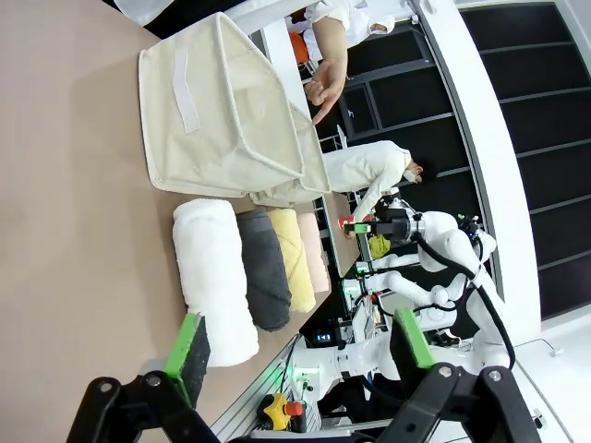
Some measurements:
Find a white towel. Give the pixel, then the depth in millimetres. If something is missing from the image, reply N/A.
<217, 281>, 386 mm

